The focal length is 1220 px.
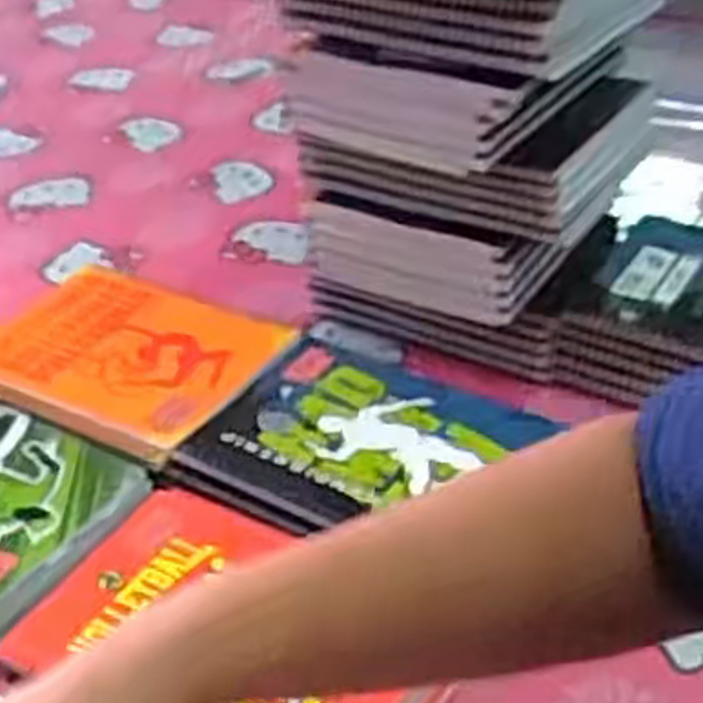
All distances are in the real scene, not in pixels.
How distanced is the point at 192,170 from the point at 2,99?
32.5cm

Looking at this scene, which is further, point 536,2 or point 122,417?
point 122,417

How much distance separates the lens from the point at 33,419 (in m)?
0.781

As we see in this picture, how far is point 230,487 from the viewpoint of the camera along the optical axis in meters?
0.738

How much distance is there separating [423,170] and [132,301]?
244mm

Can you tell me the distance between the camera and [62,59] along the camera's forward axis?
1473 millimetres

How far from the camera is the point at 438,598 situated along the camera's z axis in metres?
0.409

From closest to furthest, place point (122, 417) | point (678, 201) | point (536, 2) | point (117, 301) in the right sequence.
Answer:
point (536, 2), point (122, 417), point (117, 301), point (678, 201)

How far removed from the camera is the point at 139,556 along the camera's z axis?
0.676 metres

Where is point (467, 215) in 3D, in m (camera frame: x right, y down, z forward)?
(0.074, -0.088, 0.804)

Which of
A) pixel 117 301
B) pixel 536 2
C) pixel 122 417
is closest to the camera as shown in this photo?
pixel 536 2

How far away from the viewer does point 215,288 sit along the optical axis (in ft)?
3.372

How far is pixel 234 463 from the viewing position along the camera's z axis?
0.747m

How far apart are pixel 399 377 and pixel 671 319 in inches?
7.13

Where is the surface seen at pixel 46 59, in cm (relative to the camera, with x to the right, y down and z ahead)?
(-37.1, -35.6, 146.7)

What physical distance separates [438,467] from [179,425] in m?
0.167

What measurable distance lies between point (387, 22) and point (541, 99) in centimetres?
10.6

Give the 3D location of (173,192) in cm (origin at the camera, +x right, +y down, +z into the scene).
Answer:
(-16.9, -15.1, 115.1)

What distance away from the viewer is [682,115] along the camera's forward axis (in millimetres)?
1149

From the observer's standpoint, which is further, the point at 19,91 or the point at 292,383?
the point at 19,91

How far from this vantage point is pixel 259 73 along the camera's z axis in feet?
4.374

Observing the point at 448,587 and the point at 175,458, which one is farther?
the point at 175,458

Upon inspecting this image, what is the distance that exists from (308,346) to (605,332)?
19.6 centimetres
